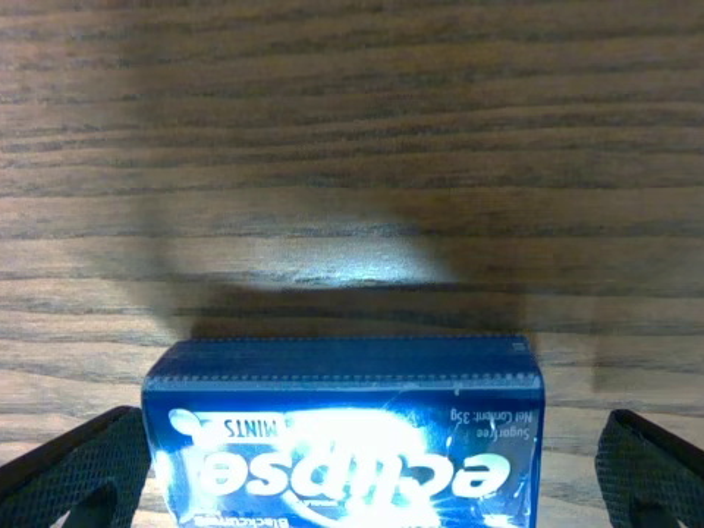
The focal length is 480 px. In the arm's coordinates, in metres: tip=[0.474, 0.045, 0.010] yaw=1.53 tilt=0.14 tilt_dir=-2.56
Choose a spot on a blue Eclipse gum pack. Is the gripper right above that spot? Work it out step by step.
Blue Eclipse gum pack: at (373, 433)
Spot straight below the gripper: (364, 433)
Gap right in the image ≈ 0.002 m
Gap up in the image ≈ 0.003 m
Image right, in the arm's axes = (cos(yaw), sin(yaw)) = (cos(1.53), sin(1.53)) = (0.041, 0.999)
Image up, in the arm's axes = (-sin(yaw), cos(yaw)) = (-0.999, 0.041)
Move = gap right * image right + gap up * image up = 0.002 * (0.041, 0.999) + 0.003 * (-0.999, 0.041) = (-0.003, 0.002) m
Target = tip + move = (0.474, 0.045) + (-0.003, 0.002) = (0.471, 0.047) m
Distance to move = sqrt((-0.003)^2 + 0.002^2) = 0.004 m
Lined up (within 0.02 m)? 0.004 < 0.02, so yes
